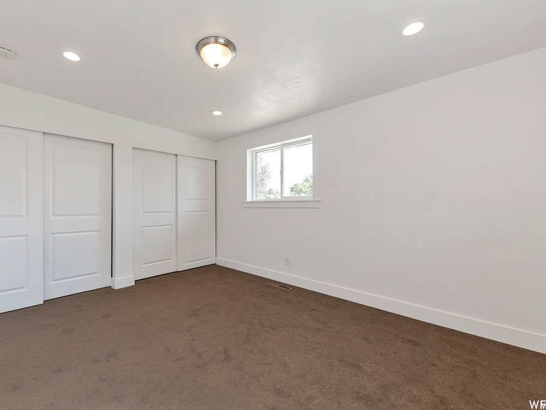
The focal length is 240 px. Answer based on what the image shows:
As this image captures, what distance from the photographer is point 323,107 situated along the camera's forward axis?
3.15 metres

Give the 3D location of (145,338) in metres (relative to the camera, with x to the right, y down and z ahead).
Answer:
(-1.13, 1.17, 2.09)

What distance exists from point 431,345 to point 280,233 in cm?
224

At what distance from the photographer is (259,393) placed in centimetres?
149

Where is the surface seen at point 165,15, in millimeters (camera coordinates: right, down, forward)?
(-736, -1287, 1619)

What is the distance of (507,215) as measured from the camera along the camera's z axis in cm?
214

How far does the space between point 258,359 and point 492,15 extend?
9.67 feet

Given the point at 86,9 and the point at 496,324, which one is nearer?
the point at 86,9

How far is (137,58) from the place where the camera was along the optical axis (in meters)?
2.08

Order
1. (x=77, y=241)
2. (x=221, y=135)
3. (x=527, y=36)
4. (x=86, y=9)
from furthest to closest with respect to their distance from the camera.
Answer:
(x=221, y=135), (x=77, y=241), (x=527, y=36), (x=86, y=9)

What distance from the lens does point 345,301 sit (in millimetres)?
3006

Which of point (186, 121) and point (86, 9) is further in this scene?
point (186, 121)

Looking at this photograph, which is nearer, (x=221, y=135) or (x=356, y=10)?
(x=356, y=10)

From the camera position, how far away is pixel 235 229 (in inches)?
176

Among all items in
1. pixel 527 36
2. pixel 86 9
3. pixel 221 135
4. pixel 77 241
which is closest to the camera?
pixel 86 9

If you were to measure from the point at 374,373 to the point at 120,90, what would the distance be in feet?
11.7

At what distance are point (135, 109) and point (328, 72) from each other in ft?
8.32

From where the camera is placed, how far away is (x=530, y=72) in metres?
2.06

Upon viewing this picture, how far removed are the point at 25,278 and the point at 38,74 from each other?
2.22m

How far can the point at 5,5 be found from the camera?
5.02ft

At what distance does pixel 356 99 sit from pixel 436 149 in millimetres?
1067

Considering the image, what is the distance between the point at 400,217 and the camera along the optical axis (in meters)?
2.67

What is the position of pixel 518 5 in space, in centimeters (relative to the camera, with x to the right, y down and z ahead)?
(158, -129, 158)
